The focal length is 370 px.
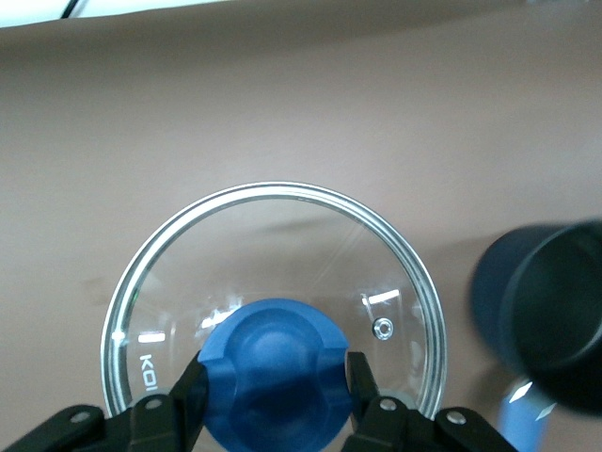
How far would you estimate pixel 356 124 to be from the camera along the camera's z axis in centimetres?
37.7

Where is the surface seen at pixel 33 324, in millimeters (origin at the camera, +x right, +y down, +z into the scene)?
(-286, 100, 382)

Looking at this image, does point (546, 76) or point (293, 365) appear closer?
point (293, 365)

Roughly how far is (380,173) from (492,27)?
191mm

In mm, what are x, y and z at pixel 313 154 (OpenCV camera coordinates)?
(10, -78, 378)

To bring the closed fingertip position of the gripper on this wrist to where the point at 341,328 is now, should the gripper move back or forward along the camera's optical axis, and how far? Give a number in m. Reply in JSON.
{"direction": "forward", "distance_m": 0.170}

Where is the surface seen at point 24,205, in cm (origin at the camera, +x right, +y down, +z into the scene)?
(-29.3, -2.6, 37.9)

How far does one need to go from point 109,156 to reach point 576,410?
510mm

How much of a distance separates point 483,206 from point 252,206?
240mm

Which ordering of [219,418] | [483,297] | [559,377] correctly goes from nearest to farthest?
[219,418] < [483,297] < [559,377]

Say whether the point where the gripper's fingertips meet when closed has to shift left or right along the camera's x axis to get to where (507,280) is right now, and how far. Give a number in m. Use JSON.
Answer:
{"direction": "right", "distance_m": 0.183}

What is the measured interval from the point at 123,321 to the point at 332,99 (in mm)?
292

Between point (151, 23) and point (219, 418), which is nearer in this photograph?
point (219, 418)

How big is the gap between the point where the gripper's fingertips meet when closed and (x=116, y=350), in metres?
0.085

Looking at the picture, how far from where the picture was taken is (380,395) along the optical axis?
12.3cm

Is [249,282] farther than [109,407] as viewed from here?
Yes

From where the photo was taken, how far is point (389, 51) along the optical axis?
1.232 ft

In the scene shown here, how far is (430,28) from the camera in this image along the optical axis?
375 millimetres

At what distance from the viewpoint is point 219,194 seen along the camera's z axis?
18.6 cm

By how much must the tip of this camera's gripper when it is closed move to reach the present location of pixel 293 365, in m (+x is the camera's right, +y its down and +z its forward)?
(0.006, -0.010, -0.025)

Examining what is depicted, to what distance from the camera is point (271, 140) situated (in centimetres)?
37.8

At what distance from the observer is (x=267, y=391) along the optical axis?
0.137 metres

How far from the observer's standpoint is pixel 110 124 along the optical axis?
1.240 feet

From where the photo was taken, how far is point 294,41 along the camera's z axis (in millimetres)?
376

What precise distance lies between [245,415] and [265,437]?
0.43 inches

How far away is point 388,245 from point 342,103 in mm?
230

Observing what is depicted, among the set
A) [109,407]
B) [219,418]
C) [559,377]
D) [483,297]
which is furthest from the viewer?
[559,377]
